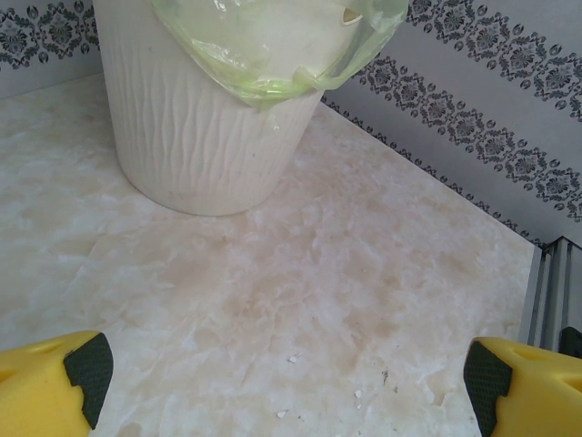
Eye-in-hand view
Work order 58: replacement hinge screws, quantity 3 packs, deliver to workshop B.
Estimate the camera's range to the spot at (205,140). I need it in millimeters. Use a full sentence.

The range from the camera to the spot at (205,140) is 331 mm.

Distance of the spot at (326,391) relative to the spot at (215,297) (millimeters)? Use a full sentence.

The 3D distance between the spot at (215,297) and the spot at (326,391) comes to 143 mm.

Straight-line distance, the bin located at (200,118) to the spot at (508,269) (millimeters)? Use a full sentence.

Measured in 3D, the distance from the bin located at (200,118) to the spot at (508,269) is 497 mm.

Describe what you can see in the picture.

A white ribbed bin with a pale green plastic liner stands on a marbled surface by walls with dark ornamental bands, with two yellow and black gripper fingers at the bottom corners.

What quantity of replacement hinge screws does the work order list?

The work order lists 3 packs of replacement hinge screws.

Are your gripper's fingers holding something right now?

No, they're empty.

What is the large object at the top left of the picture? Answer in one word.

Bin

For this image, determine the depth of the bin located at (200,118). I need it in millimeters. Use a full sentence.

The bin located at (200,118) sits 311 mm from the camera.

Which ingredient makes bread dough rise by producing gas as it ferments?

Yeast

